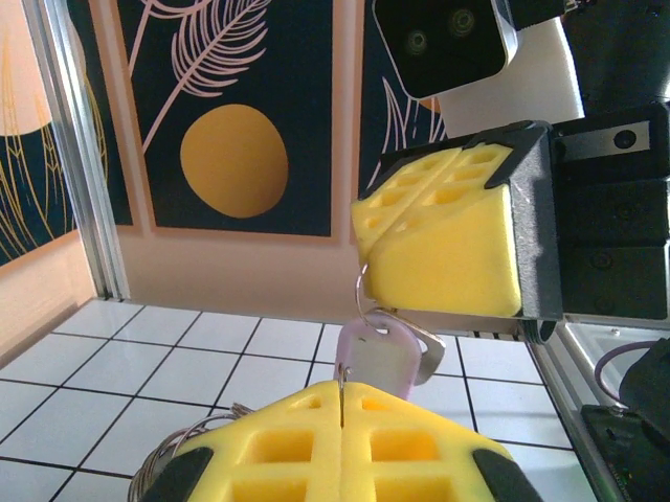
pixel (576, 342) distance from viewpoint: 603 millimetres
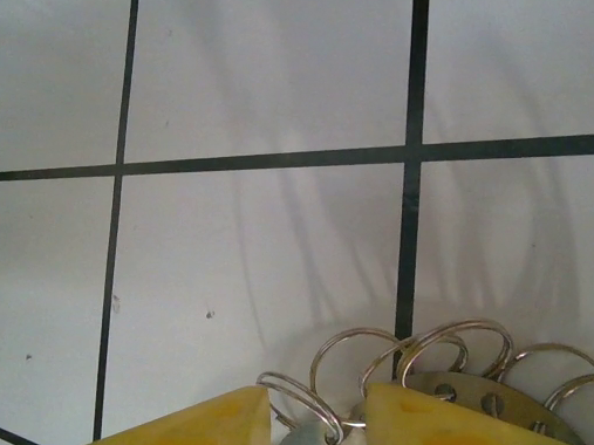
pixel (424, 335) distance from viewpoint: 100 millimetres
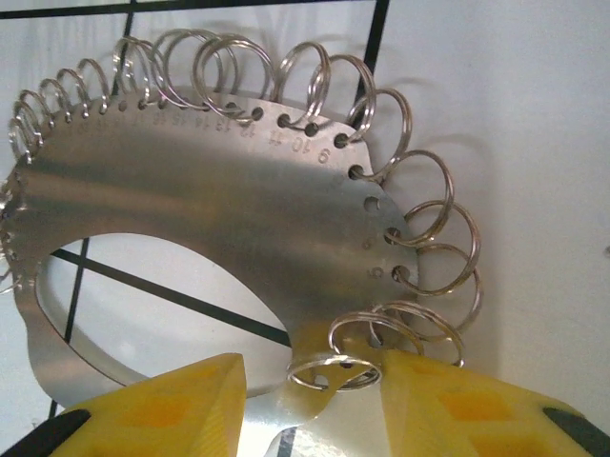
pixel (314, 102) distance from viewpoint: 108 millimetres
